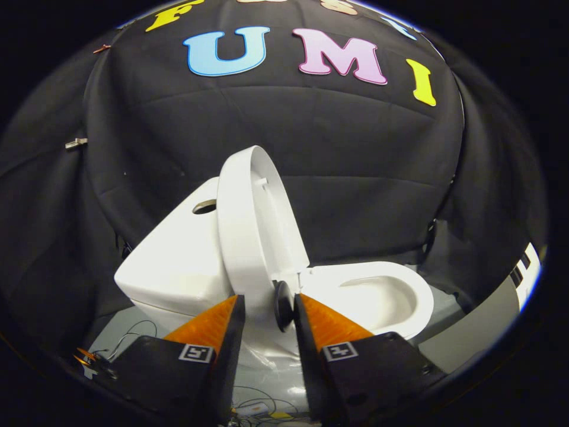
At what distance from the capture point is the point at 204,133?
0.606 metres

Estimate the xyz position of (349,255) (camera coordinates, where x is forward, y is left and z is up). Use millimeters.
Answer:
(1034, -382, -277)

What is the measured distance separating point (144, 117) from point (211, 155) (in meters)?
0.380

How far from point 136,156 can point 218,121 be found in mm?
425

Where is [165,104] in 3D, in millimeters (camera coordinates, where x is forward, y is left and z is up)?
(505, 445, 490)

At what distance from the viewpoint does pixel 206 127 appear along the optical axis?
23.42 inches

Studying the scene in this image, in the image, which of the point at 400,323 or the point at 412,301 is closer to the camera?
the point at 400,323

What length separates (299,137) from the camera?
25.58 inches

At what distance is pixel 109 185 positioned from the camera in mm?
641

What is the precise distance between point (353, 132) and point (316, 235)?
56.4cm

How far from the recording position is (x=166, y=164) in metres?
0.658

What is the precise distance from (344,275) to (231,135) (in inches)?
26.56

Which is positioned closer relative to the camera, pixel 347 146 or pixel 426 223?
pixel 347 146

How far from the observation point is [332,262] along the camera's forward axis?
3.459 ft

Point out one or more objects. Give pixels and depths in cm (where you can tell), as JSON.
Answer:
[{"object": "grey floor", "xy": [116, 338]}, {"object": "white toilet tank", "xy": [175, 261]}, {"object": "metal clip", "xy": [76, 143]}, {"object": "dark round knob", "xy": [284, 305]}, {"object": "black cloth wall", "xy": [359, 178], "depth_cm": 75.9}, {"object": "toilet lid", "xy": [252, 231]}]

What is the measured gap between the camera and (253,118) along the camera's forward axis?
59.4 cm

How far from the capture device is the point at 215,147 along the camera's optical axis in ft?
2.122
